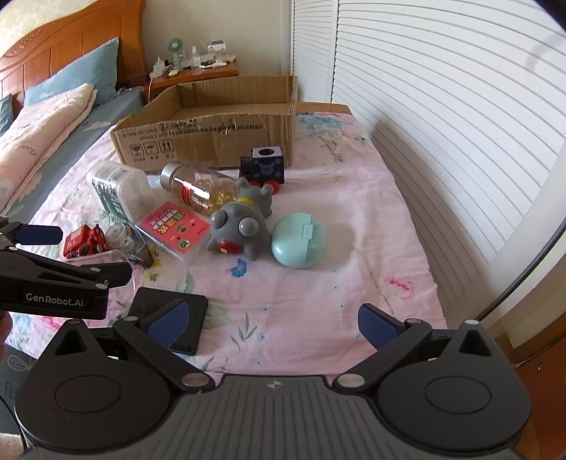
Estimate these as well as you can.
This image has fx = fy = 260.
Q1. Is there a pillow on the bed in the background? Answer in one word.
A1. Yes

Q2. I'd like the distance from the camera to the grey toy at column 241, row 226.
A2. 22.1 cm

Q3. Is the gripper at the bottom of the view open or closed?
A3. The gripper is open, with its two blue-tipped jaws spread apart.

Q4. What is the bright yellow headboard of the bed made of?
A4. The headboard isn't bright yellow; it is brown and looks like wood.

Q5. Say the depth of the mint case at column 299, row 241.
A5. 22.4 cm

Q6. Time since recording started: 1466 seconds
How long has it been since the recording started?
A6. It has been 1466 seconds since the recording started.

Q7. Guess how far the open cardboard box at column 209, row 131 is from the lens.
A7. 29.2 cm

